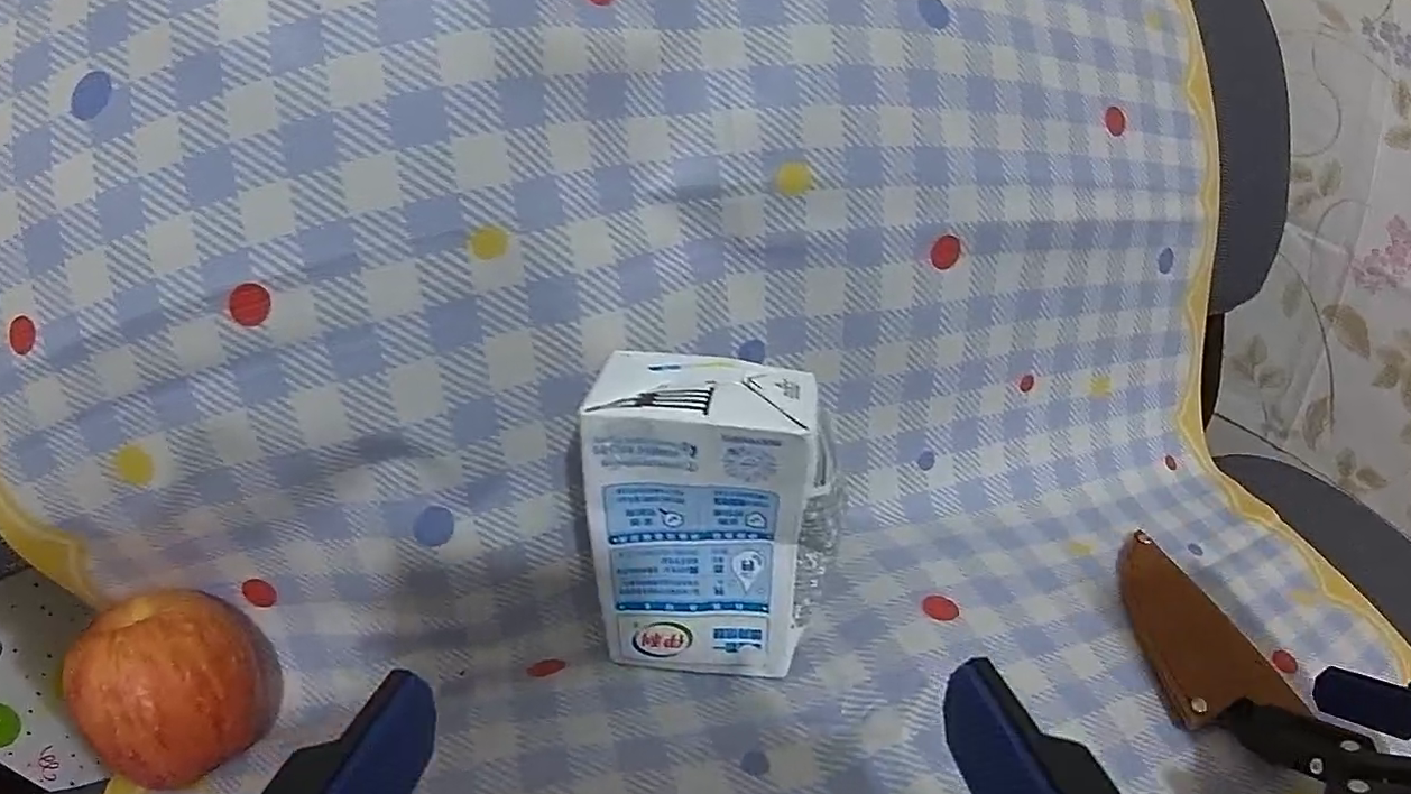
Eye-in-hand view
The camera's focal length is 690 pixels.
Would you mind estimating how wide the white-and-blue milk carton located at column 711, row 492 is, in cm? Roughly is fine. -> about 8 cm
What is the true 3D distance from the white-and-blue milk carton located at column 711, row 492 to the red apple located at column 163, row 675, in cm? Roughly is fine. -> about 19 cm
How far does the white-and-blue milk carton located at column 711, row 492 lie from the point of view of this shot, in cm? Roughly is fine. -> about 20 cm
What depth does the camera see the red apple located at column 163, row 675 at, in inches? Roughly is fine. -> about 7 in
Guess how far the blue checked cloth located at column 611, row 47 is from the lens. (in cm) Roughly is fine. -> about 18 cm
